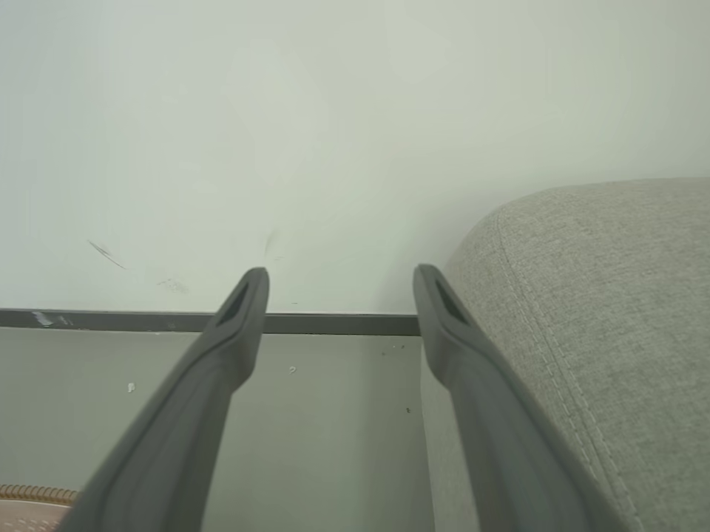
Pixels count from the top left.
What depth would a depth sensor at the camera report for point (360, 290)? 527mm
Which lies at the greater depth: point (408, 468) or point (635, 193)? point (408, 468)
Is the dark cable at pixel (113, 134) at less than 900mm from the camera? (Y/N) dark cable not found
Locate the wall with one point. (291, 111)
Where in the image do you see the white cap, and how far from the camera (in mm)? not in this picture
